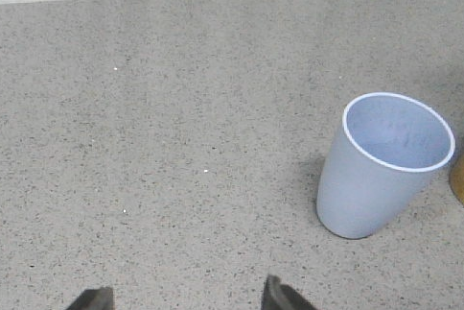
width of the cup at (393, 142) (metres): 0.072
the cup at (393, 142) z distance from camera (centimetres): 38.0
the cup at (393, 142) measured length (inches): 4.6
